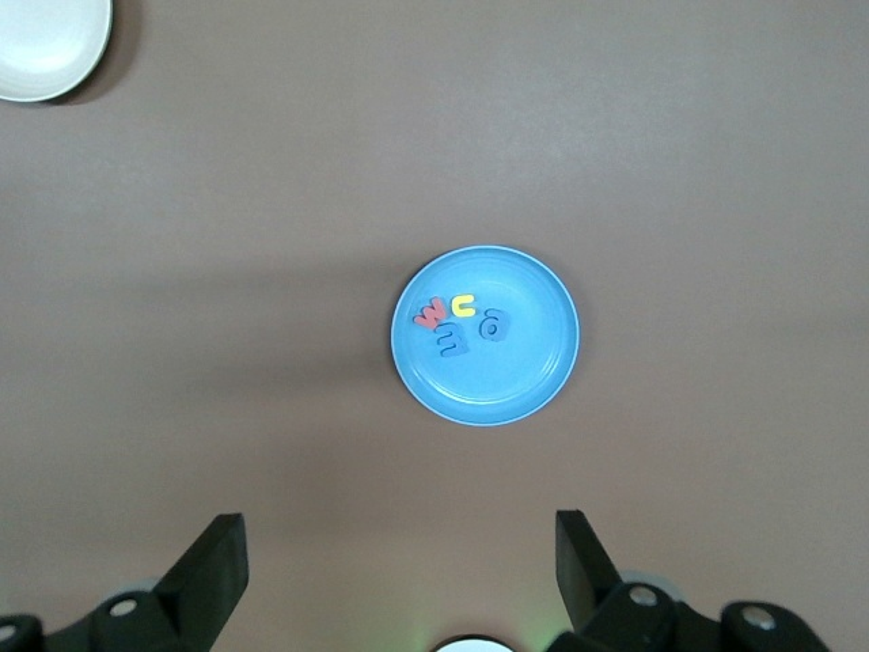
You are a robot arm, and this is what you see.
Which way to the blue plate at (484, 322) from the tool tip, left or right?
right
Where along the depth axis is the blue plate at (484, 322), counting from the camera? No need to be exact.
22 inches
